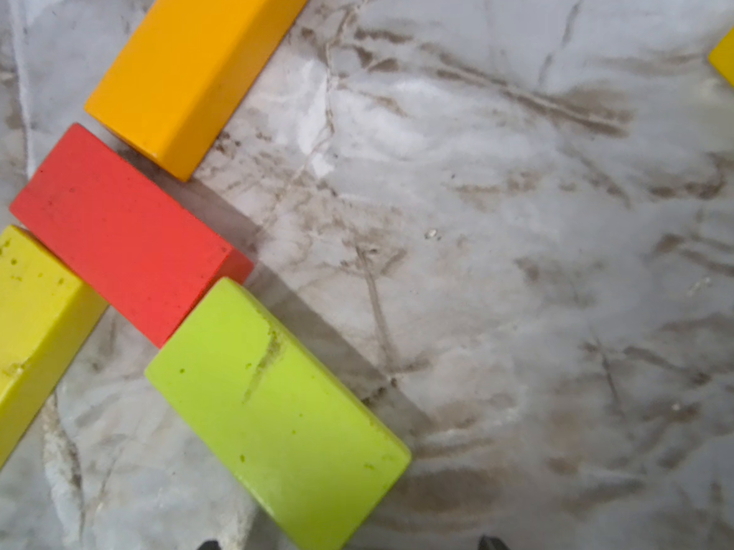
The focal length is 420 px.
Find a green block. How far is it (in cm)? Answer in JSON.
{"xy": [288, 429], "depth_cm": 9.4}
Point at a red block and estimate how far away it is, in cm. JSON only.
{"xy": [109, 224], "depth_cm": 10.8}
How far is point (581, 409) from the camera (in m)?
0.100
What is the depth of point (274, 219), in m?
0.118
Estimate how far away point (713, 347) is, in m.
0.098
